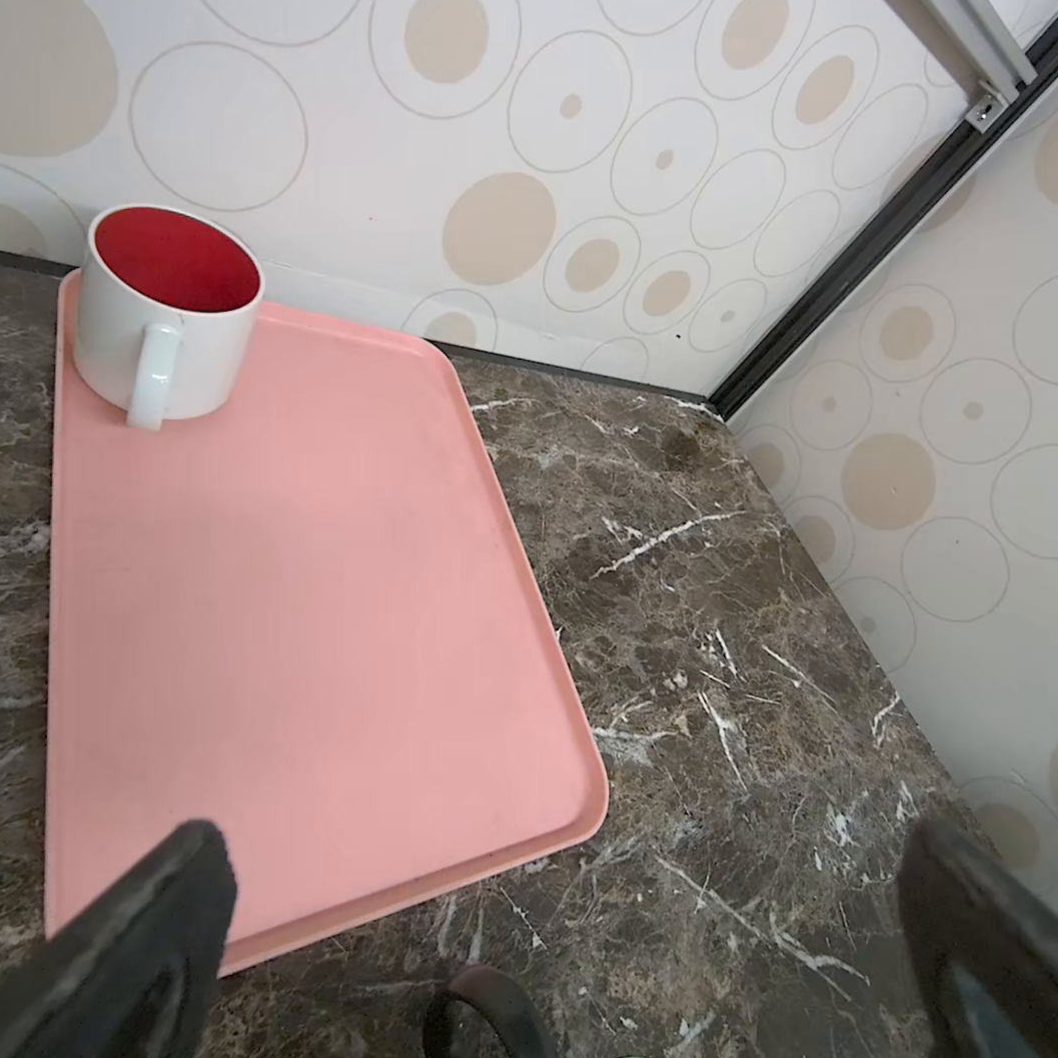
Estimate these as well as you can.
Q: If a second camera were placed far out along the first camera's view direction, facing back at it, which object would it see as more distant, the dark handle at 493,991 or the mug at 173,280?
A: The dark handle
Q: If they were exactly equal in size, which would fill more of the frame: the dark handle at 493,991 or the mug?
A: The dark handle
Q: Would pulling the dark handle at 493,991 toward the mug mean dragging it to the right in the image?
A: No
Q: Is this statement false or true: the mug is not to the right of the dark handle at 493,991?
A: True
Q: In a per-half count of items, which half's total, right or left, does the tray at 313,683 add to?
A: Left
